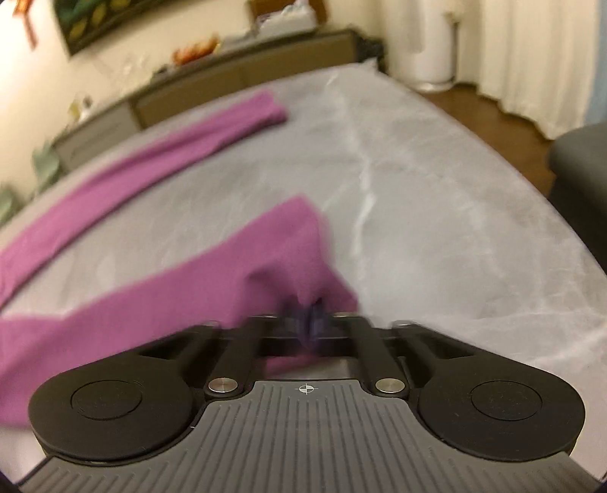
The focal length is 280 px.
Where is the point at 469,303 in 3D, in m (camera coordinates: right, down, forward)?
(0.112, 0.042, 0.175)

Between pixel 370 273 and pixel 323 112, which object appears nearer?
pixel 370 273

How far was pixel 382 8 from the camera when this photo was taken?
1.187 meters

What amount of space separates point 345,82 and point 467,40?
1359 millimetres

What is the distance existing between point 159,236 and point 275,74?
129.4 centimetres

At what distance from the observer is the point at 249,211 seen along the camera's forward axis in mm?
278

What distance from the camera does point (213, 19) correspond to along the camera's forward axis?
4.057ft

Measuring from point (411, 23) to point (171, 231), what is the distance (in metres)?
1.630

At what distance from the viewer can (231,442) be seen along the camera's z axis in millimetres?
47

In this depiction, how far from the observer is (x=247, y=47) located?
3.883 feet

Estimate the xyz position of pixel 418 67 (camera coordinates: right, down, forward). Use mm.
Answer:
(631, -1032, 1338)

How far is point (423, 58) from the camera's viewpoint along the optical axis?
4.214 feet

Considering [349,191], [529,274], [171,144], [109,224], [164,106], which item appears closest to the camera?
[529,274]

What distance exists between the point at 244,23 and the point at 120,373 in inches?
74.74

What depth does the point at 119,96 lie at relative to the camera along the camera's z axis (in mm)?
1335

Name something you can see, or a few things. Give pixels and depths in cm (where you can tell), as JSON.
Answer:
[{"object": "white appliance", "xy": [433, 46], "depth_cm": 121.3}, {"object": "dark armchair", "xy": [581, 159]}, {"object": "table", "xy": [417, 190], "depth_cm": 25.7}]

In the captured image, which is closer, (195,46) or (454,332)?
(454,332)

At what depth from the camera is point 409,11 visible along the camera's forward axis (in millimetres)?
1077
